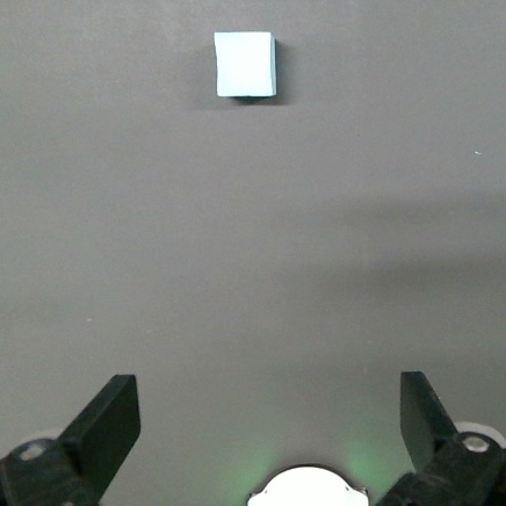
The light blue block is positioned to the gripper's left.
The forward offset of the light blue block from the gripper's fingertips along the approach axis is 31.4 cm.
